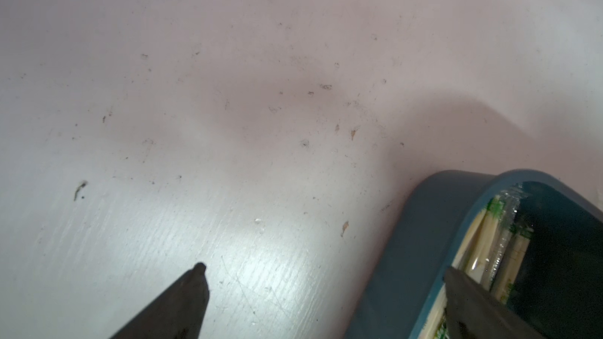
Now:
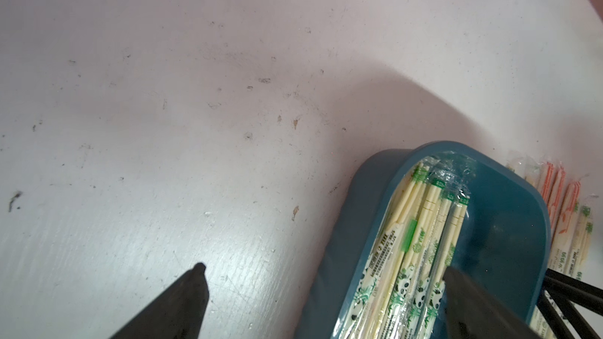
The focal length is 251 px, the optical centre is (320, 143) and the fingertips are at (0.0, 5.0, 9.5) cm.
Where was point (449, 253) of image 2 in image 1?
[505, 290]
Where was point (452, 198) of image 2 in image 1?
[514, 229]
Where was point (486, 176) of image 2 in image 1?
[560, 210]
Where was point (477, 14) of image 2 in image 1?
[553, 29]
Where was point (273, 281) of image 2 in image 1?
[316, 299]
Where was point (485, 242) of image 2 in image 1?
[548, 281]
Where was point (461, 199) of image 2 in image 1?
[524, 232]
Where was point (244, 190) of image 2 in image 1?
[296, 200]
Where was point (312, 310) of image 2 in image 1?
[360, 336]
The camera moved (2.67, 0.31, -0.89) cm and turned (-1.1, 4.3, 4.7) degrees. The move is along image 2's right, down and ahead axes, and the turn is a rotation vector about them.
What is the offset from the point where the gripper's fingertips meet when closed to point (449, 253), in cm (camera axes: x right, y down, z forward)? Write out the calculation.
In image 1: (505, 290)
Lens distortion: small
Corrected for the turn = (505, 290) rotated by (1.1, -4.3, -4.7) degrees = (486, 262)
Shift in x = 486 - 449 = 37 px
Pixels from centre = 486 - 320 = 166 px
Depth = (focal length · move right - pixels from centre · move ahead) / shift = (251 · 2.67 - 166 · (-0.89)) / 37 = (670.17 - (-147.74)) / 37 = 817.91 / 37 = 22.1 cm
Right of the camera ≈ 11.4 cm
Down from the camera ≈ 9.1 cm
From the fingertips = (right, down, depth) - fingertips = (11.4, 9.1, 22.1) - (0.0, 5.0, 9.5) = (11.4, 4.1, 12.6) cm
Would closing now pinch that exact spot? no
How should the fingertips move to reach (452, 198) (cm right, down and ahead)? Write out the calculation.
In image 1: (514, 229)
Lens distortion: small
Corrected for the turn = (514, 229) rotated by (1.1, -4.3, -4.7) degrees = (490, 205)
Shift in x = 490 - 452 = 38 px
Pixels from centre = 490 - 320 = 170 px
Depth = (focal length · move right - pixels from centre · move ahead) / shift = (251 · 2.67 - 170 · (-0.89)) / 38 = (670.17 - (-151.3)) / 38 = 821.47 / 38 = 21.6 cm
Right of the camera ≈ 11.4 cm
Down from the camera ≈ 4.4 cm
From the fingertips = (right, down, depth) - fingertips = (11.4, 4.4, 21.6) - (0.0, 5.0, 9.5) = (11.4, -0.6, 12.1) cm
Would closing now pinch that exact spot? no
